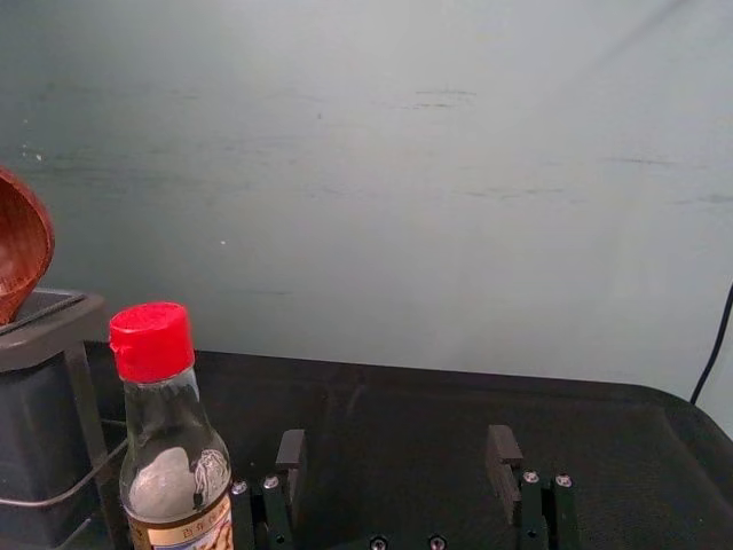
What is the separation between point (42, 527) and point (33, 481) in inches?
1.09

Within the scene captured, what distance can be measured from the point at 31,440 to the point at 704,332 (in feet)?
2.924

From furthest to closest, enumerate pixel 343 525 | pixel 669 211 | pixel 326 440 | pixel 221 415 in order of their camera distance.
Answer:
1. pixel 669 211
2. pixel 221 415
3. pixel 326 440
4. pixel 343 525

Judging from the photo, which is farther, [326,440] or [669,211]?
[669,211]

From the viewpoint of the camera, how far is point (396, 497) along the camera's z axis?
325 mm

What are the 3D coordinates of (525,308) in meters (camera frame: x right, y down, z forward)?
(0.270, 0.056, 0.762)

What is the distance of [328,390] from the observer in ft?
1.452

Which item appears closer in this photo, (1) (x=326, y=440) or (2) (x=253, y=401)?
(1) (x=326, y=440)

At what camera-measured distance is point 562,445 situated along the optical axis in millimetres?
378

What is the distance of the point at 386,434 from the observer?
0.385 meters

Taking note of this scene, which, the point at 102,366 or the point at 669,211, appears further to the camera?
the point at 669,211

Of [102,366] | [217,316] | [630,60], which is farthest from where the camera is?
[217,316]

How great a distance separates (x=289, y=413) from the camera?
40.9 centimetres

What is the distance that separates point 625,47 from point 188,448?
0.717 m

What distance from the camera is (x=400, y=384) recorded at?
0.452m

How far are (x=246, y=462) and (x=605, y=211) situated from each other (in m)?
0.625

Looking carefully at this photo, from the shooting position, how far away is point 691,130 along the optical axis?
638 mm

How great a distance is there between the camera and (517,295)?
75.6cm

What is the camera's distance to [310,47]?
0.663 metres

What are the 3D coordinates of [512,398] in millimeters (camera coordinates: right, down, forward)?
(142, 118, 436)

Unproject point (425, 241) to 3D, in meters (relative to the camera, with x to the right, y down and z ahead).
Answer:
(0.099, -0.057, 0.744)

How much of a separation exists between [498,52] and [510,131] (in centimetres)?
11.1

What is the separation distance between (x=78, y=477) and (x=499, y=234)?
63.8 cm
